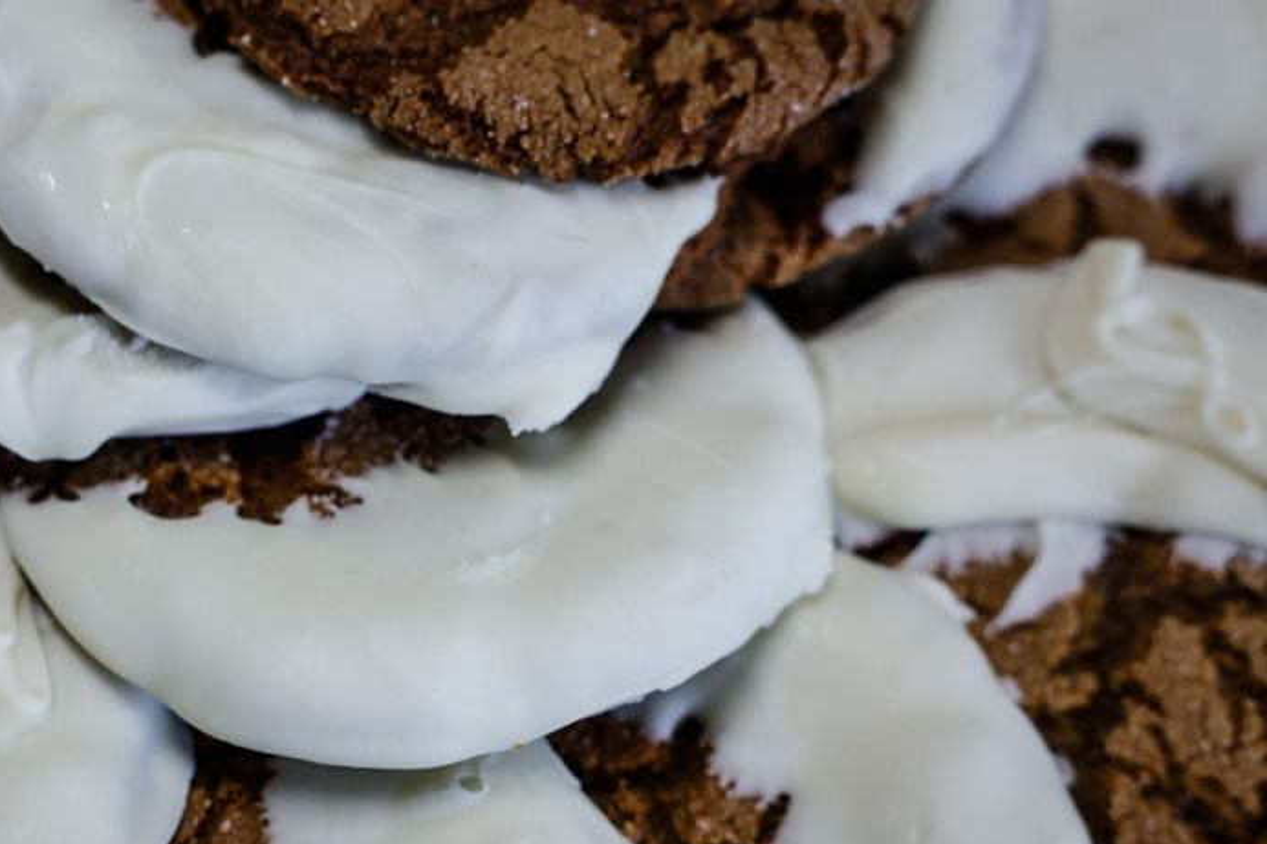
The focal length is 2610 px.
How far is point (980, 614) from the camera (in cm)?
25.9
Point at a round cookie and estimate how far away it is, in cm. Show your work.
Position in the image: (443, 553)
Edge pixels: (55, 612), (824, 495)
Apparent size = √((824 - 55)² + (612 - 495)²) = 778 px
Actual size ≈ 7.0 cm
Depth = focal length · actual size / apparent size = 2610 · 7.0 / 778 = 23.5 cm
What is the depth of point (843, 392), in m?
0.267
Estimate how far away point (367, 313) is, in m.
0.225
